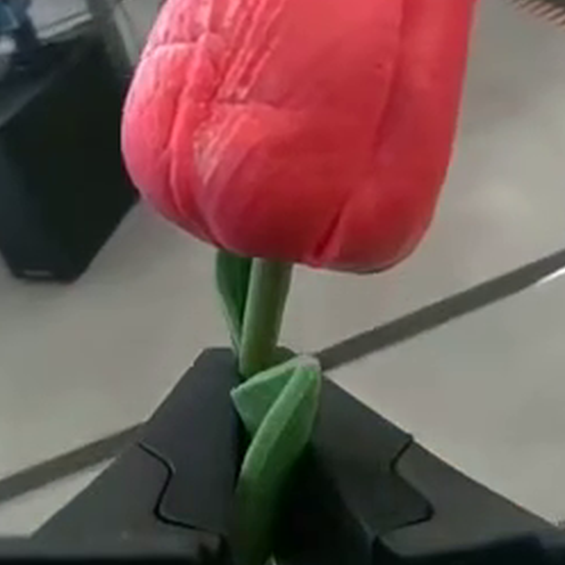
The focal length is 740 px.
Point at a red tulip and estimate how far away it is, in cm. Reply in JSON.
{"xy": [297, 83], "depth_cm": 7.3}
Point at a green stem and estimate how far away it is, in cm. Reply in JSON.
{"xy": [267, 297], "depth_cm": 9.0}
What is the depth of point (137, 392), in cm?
187.3
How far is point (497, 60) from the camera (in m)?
2.65
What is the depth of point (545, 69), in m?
2.51
